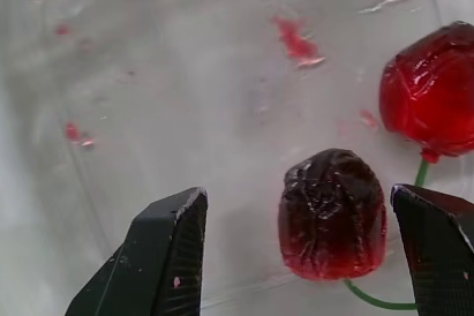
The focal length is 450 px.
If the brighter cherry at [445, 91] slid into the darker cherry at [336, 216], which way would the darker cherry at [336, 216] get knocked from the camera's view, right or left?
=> Left
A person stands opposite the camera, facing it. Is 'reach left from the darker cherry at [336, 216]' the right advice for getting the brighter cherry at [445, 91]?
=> Yes
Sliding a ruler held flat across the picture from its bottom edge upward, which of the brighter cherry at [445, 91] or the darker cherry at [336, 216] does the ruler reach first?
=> The darker cherry
